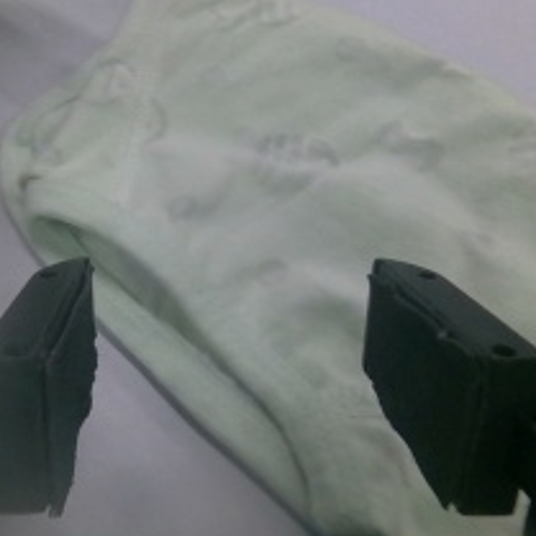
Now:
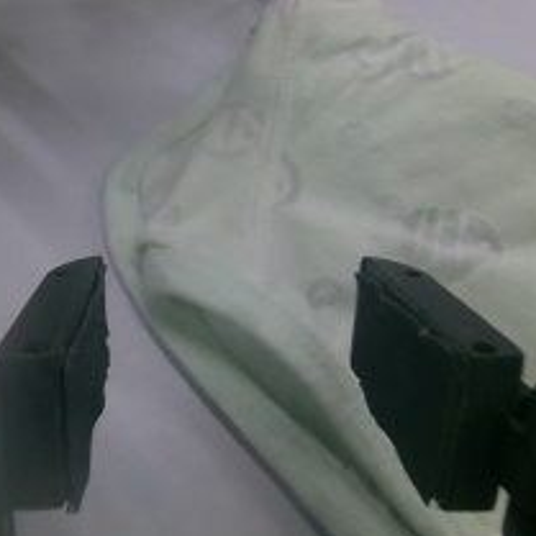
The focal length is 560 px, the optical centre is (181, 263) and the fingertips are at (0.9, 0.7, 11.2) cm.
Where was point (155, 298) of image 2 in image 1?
[33, 223]
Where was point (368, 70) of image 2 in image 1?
[224, 22]
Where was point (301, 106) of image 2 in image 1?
[167, 57]
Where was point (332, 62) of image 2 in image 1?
[194, 18]
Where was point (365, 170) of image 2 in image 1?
[222, 107]
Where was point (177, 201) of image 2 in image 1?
[59, 145]
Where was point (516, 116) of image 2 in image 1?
[347, 51]
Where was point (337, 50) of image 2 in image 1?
[198, 7]
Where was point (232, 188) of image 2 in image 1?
[108, 131]
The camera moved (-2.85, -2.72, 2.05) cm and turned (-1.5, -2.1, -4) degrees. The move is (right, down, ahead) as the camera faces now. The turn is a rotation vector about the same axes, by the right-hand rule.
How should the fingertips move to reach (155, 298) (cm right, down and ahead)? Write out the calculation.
In image 1: (33, 223)
Lens distortion: small
Without the rotation = (33, 223) rotated by (1.5, 2.1, 4) degrees = (58, 199)
Parallax in y = 199 - 298 = -99 px
Pixels from centre = 199 - 263 = -64 px
Depth = (focal length · move down - pixels from centre · move ahead) / parallax = (560 · (-2.72) - (-64) · 2.05) / (-99) = (-1523.2 - (-131.2)) / (-99) = -1392 / (-99) = 14.1 cm
Right of the camera = (x - centre x) · depth / focal length = (155 - 181) · 14.1 / 560 = -0.7 cm
Down from the camera = (y - centre y) · depth / focal length = (298 - 263) · 14.1 / 560 = 0.9 cm
From the fingertips = (right, down, depth) - fingertips = (-0.7, 0.9, 14.1) - (0.9, 0.7, 11.2) = (-1.6, 0.2, 2.9) cm
If I closed now, would that point be between the fingertips? no
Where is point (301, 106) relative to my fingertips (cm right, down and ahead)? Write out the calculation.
In image 1: (167, 57)
Lens distortion: small
Without the rotation = (167, 57) rotated by (1.5, 2.1, 4) degrees = (203, 40)
Parallax in x = 203 - 301 = -98 px
Pixels from centre = 203 - 181 = 22 px
Depth = (focal length · move right - pixels from centre · move ahead) / parallax = (560 · (-2.85) - 22 · 2.05) / (-98) = (-1596 - 45.1) / (-98) = -1641.1 / (-98) = 16.7 cm
Right of the camera = (x - centre x) · depth / focal length = (301 - 181) · 16.7 / 560 = 3.6 cm
Down from the camera = (y - centre y) · depth / focal length = (106 - 263) · 16.7 / 560 = -4.7 cm
From the fingertips = (right, down, depth) - fingertips = (3.6, -4.7, 16.7) - (0.9, 0.7, 11.2) = (2.7, -5.4, 5.5) cm
If I closed now, would that point be between the fingertips? no
